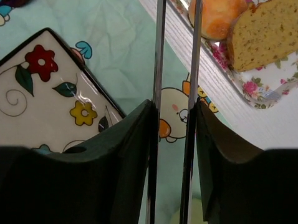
State the lateral offset of the small peach-coloured fruit at column 217, row 9 with respect to the gripper tips. Report lengths in m.
I'd say 0.041 metres right.
If the end effector travels 0.07 metres straight along where it's pointed, does it stop short of the small peach-coloured fruit at column 217, row 9?
Yes
fingertips to the tan wedge slice at column 272, row 30, forward component along the tool axis only? Report lengths in m.
Roughly 0.129 metres ahead of the tips.
What lateral correction lines the TCP up with the tan wedge slice at column 272, row 30? Report lengths in m.
Should be 0.102 metres right.
